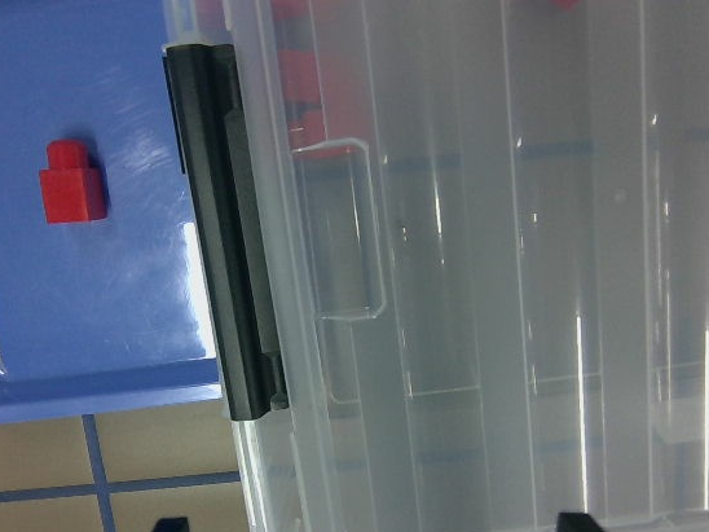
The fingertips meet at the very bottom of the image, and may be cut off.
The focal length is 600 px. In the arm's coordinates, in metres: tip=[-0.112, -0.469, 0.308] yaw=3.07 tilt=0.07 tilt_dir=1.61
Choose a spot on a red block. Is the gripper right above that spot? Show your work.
Red block: pixel (70, 184)
Going straight down, the gripper lands at: (338, 315)
Offset right in the picture ≈ -0.185 m
Offset up in the picture ≈ 0.101 m
Picture right, in the arm's axes = (cos(yaw), sin(yaw)) = (cos(3.07), sin(3.07)) = (-0.997, 0.072)
Picture up, in the arm's axes = (-sin(yaw), cos(yaw)) = (-0.072, -0.997)
Move = offset right × picture right + offset up × picture up = -0.185 × (-0.997, 0.072) + 0.101 × (-0.072, -0.997) = (0.177, -0.114) m
Target = tip + move = (-0.112, -0.469) + (0.177, -0.114) = (0.065, -0.583) m
Length of the move = √(0.177² + (-0.114)²) = 0.211 m
Lined up (within 0.02 m)? 0.211 ≥ 0.02, so no
